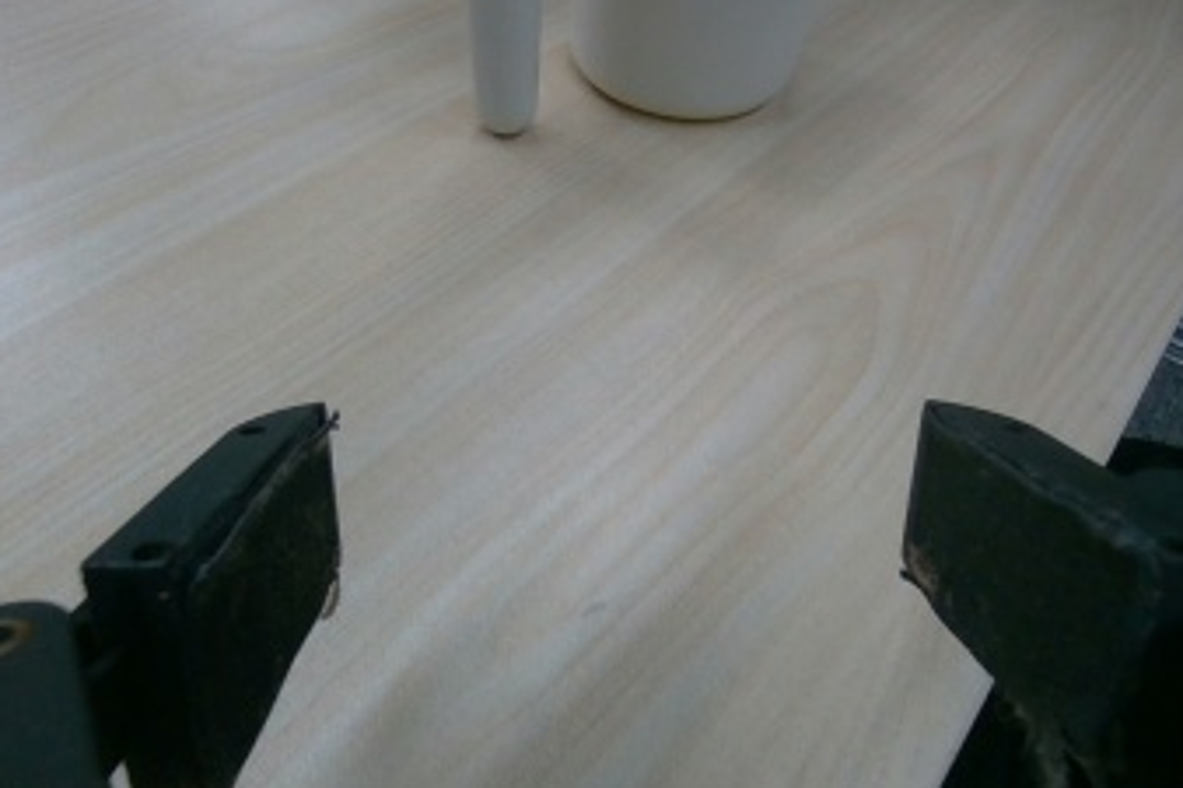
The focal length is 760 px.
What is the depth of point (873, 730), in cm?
12.3
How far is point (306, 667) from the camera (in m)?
0.12
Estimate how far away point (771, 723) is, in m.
0.12
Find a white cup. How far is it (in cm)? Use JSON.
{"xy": [698, 33], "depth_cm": 20.0}
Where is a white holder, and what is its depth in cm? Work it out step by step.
Location: (502, 50)
Edge pixels: (474, 52), (537, 52)
Size in pixels = 537 - 474 = 63 px
Physical size ≈ 1.6 cm
Depth = focal length · physical size / size in pixels = 760 · 1.6 / 63 = 19.3 cm
